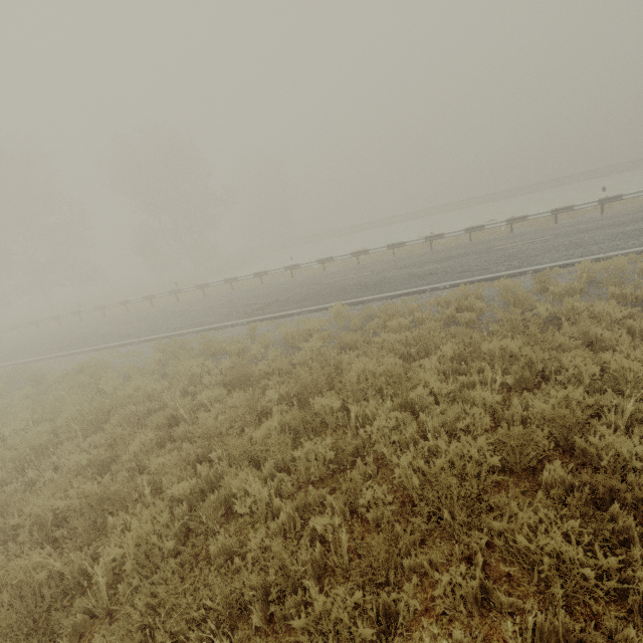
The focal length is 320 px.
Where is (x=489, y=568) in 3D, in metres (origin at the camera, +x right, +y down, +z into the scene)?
(1.57, 2.30, 3.00)

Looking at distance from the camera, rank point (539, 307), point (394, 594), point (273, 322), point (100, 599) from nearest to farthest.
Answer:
point (394, 594) < point (100, 599) < point (539, 307) < point (273, 322)

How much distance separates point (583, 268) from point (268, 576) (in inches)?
361

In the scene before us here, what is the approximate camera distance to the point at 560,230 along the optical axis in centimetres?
1380

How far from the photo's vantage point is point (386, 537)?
10.4 feet

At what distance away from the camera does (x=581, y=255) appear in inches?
398

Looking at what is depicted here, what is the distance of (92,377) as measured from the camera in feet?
32.9

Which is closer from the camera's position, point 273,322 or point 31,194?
point 273,322

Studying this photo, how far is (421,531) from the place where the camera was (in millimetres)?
3426

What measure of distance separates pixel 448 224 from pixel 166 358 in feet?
107

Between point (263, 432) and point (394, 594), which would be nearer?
point (394, 594)

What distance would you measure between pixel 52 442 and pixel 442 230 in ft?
100

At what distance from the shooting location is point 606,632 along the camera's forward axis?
243 centimetres

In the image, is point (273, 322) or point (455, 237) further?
point (455, 237)

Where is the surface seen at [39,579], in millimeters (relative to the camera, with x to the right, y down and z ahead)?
(-3032, 2773, 3459)

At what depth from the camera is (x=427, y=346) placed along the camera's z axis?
6.85m

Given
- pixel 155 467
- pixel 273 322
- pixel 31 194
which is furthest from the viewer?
pixel 31 194

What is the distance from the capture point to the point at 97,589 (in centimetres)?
372

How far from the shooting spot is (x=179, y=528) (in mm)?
3996

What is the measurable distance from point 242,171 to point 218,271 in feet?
105

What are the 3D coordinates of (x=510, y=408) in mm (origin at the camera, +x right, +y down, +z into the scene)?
(2720, 1248, 4617)

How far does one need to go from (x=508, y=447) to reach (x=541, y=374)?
2447 mm
